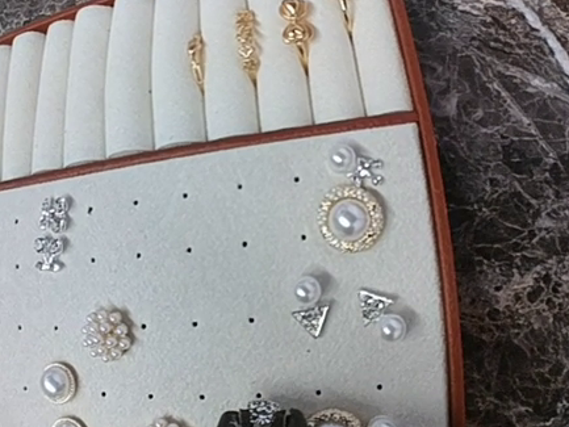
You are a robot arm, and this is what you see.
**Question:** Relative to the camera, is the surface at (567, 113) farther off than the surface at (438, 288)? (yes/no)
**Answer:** yes

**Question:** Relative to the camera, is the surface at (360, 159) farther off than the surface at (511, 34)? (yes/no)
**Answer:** no

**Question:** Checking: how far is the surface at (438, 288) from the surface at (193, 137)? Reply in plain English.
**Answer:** Around 0.073 m, point to point.

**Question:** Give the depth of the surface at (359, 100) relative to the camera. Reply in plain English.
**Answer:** The depth is 0.113 m.

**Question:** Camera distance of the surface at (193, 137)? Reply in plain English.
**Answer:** Roughly 0.118 m.

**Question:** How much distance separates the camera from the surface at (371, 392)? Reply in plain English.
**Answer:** Roughly 0.098 m.

